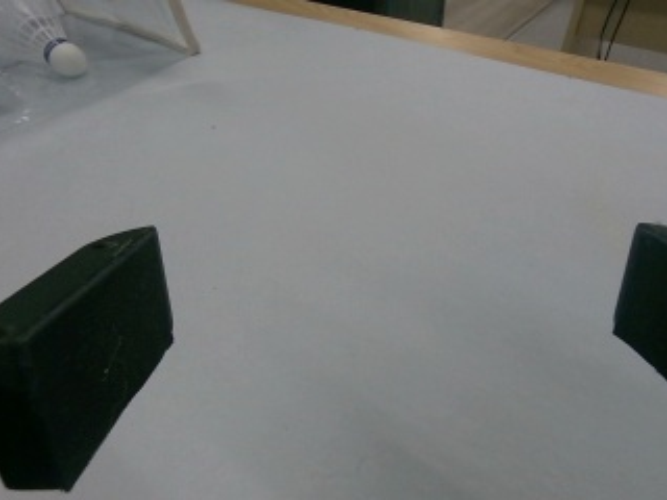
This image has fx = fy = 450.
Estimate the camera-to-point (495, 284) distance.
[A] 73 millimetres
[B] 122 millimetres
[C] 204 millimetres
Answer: [C] 204 millimetres
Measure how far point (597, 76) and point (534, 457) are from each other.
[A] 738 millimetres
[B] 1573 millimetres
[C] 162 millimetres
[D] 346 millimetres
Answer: [D] 346 millimetres
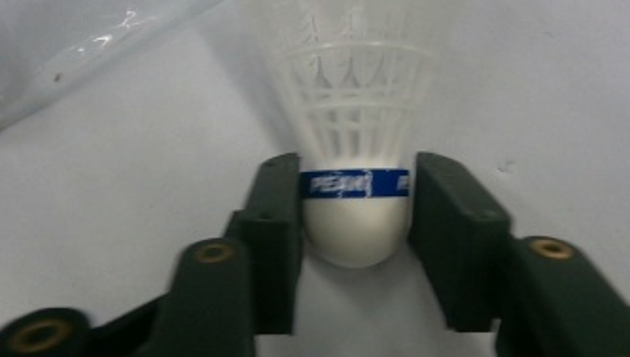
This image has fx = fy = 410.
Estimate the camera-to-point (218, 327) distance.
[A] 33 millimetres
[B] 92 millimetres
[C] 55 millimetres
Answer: [C] 55 millimetres
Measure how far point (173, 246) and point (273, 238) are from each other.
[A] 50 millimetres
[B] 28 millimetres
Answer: [A] 50 millimetres
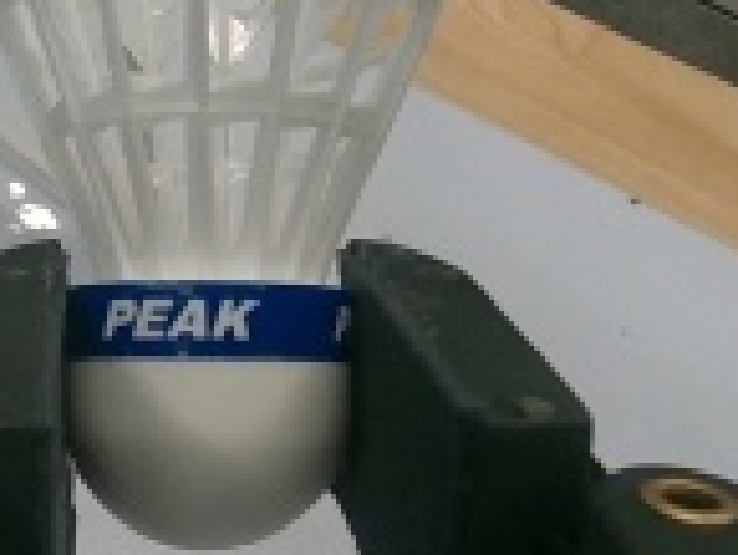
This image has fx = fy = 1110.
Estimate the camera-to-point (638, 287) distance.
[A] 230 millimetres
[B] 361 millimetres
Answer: [B] 361 millimetres
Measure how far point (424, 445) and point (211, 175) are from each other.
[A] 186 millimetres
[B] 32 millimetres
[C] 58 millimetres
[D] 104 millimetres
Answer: [B] 32 millimetres
